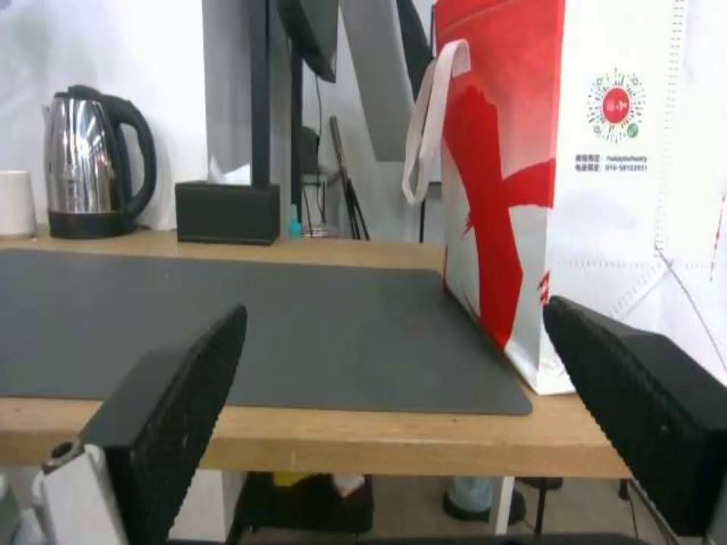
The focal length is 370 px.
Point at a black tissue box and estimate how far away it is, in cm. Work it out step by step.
Location: (216, 213)
Edges: (176, 211), (280, 215)
Size in pixels = sqrt((280 - 176)^2 + (215 - 211)^2) = 104 px
Actual size ≈ 21.7 cm
Distance = focal length * actual size / size in pixels = 370 * 21.7 / 104 = 77.2 cm
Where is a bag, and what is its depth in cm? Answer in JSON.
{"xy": [574, 154], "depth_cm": 29.8}
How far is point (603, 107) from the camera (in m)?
0.292
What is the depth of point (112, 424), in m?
0.072
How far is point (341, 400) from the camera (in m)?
0.309
